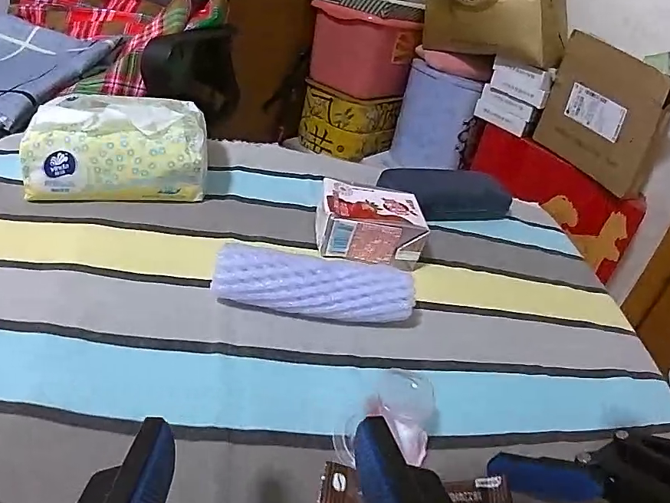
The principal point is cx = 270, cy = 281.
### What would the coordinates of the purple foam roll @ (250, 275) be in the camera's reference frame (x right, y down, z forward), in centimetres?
[-0.9, -1.5, 23.6]

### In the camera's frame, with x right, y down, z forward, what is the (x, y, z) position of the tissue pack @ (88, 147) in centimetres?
[-11.8, -10.4, 28.0]

